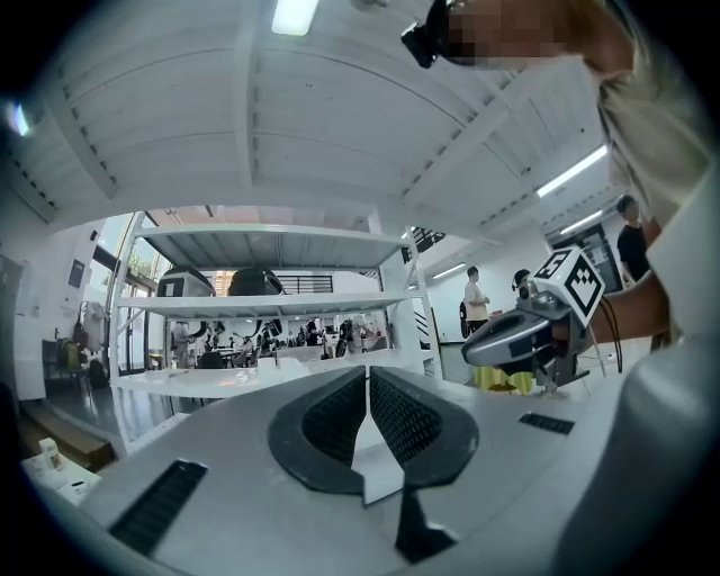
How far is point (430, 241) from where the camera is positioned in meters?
5.010

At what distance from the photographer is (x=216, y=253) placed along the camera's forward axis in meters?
1.031

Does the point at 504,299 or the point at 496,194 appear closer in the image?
the point at 496,194

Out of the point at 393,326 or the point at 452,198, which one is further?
the point at 452,198

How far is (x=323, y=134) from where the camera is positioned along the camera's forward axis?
1241 mm

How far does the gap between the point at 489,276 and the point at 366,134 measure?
4.669 m

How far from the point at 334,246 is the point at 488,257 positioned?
4.735 meters

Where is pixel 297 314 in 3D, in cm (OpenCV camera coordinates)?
(-56.4, 23.6, 137.3)

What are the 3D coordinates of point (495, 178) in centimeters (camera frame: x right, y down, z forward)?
(190.5, -157.7, 185.6)

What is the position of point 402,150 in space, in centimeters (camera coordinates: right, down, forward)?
(40.4, -146.0, 150.9)

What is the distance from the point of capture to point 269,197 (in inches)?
61.45

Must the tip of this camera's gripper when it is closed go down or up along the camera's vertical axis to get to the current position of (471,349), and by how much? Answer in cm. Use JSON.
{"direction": "down", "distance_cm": 2.5}

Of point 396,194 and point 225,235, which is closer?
point 225,235

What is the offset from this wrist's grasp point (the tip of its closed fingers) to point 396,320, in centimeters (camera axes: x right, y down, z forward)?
(31.0, 27.8, 153.5)

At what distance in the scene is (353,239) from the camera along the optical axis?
1.134m

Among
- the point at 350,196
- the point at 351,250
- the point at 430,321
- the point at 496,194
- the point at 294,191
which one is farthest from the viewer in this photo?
the point at 496,194

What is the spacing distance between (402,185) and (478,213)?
181.8 cm

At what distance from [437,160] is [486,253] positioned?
371.7 cm

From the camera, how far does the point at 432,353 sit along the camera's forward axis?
1.130 meters

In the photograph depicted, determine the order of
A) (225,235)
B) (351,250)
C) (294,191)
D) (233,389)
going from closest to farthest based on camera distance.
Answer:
(233,389) → (225,235) → (351,250) → (294,191)

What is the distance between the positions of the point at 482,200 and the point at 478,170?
808 mm

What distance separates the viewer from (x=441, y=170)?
161.2cm

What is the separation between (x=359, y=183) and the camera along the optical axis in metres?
1.932

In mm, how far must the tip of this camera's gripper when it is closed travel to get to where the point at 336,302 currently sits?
843

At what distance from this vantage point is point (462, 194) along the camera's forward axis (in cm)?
222.3

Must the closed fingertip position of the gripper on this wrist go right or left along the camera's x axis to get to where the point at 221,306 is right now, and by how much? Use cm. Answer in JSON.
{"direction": "left", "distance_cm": 70.5}

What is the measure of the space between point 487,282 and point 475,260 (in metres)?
0.769
